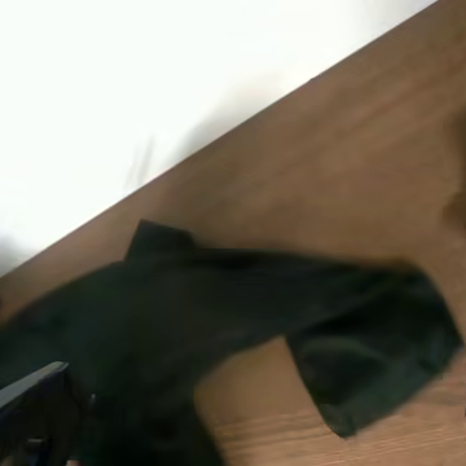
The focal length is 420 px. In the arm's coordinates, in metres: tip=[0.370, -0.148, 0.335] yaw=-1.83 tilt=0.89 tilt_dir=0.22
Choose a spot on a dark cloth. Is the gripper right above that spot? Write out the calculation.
Dark cloth: pixel (361, 334)
Spot straight below the gripper: (461, 380)
Offset right in the image ≈ -0.088 m
Offset up in the image ≈ 0.044 m
Image right, in the arm's axes = (cos(yaw), sin(yaw)) = (cos(-1.83), sin(-1.83)) = (-0.256, -0.967)
Image up, in the arm's axes = (-sin(yaw), cos(yaw)) = (0.967, -0.256)
Move = offset right * image right + offset up * image up = -0.088 * (-0.256, -0.967) + 0.044 * (0.967, -0.256) = (0.065, 0.074) m
New position = tip + move = (0.370, -0.148) + (0.065, 0.074) = (0.435, -0.074) m
Length of the move = sqrt(0.065^2 + 0.074^2) = 0.098 m
Lined up (within 0.02 m)? 0.098 >= 0.02, so no
